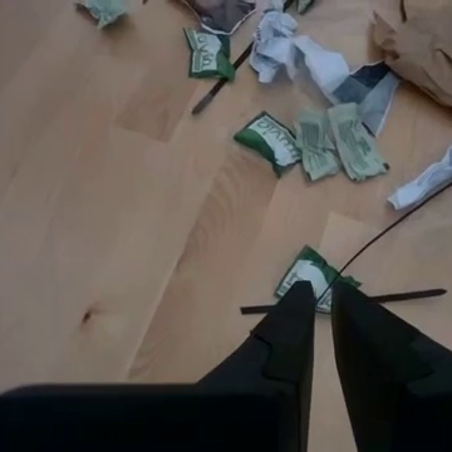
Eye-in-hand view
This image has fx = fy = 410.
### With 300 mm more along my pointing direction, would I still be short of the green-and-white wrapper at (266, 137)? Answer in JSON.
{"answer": false}

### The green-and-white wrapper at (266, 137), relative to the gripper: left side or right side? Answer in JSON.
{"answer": "left"}

